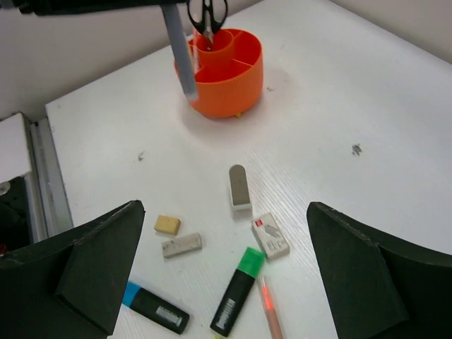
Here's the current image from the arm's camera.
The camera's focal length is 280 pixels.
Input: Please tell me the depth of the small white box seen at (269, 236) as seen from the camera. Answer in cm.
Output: 35.8
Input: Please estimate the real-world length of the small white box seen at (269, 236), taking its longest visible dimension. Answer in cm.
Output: 5.5
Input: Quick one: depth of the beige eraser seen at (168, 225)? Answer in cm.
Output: 39.4
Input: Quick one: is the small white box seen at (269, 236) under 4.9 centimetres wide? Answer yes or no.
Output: Yes
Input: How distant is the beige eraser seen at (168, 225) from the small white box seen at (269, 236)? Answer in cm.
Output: 14.2
